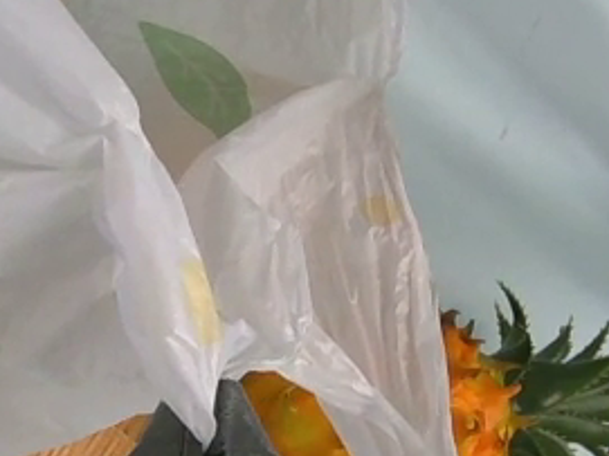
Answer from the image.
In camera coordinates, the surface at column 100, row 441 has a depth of 32.0 cm.
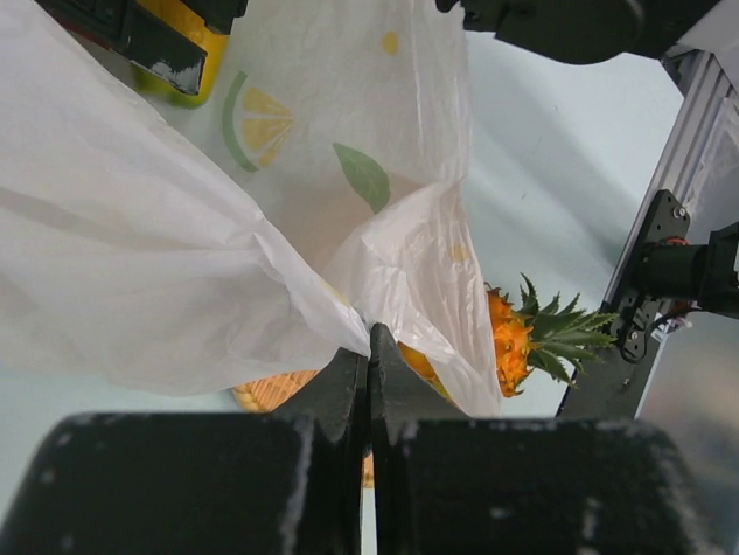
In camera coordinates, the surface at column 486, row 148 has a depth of 41.8 cm.
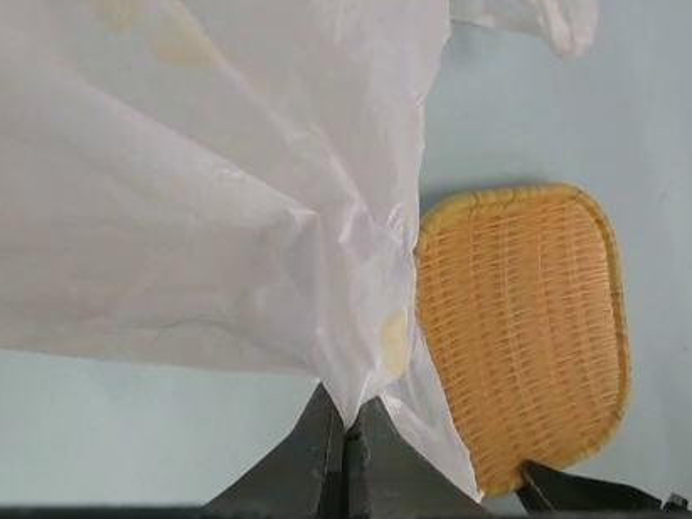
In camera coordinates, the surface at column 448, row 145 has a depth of 43.0 cm.
